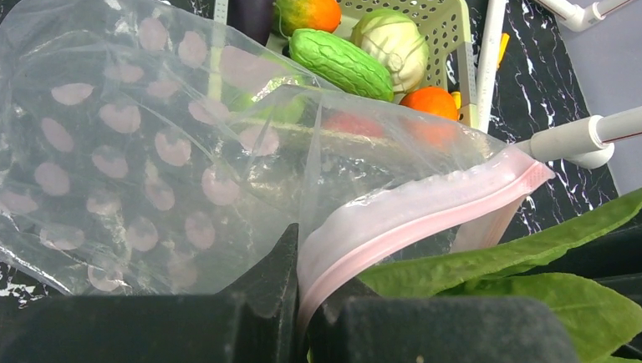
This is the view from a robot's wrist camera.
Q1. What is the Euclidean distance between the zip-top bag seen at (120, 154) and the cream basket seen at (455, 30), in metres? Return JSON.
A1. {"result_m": 0.403}

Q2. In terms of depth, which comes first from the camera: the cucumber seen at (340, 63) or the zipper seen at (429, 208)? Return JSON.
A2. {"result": "zipper"}

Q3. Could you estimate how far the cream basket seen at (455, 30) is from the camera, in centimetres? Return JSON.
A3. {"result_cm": 45.2}

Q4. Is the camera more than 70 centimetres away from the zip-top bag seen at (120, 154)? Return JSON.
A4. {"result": false}

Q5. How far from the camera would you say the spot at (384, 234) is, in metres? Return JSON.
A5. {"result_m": 0.097}

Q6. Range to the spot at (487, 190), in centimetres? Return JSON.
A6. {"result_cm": 11.5}

